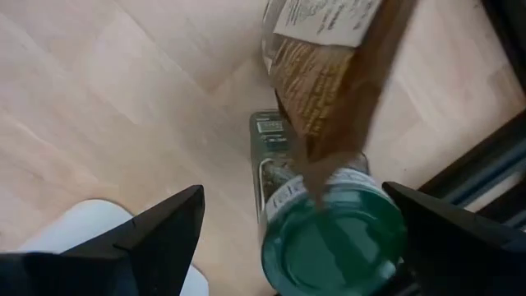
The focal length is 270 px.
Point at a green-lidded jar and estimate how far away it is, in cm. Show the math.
Position in the image: (334, 230)
Edges: (262, 226), (404, 226)
Apparent size = 404 - 262 = 142 px
Real size ≈ 4.2 cm
Depth = focal length · real size / apparent size = 270 · 4.2 / 142 = 8.0 cm
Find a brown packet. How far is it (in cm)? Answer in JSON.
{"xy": [337, 61], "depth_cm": 6.4}
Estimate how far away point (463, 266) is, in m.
0.065
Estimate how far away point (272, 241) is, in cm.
7.5
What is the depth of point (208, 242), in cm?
20.1
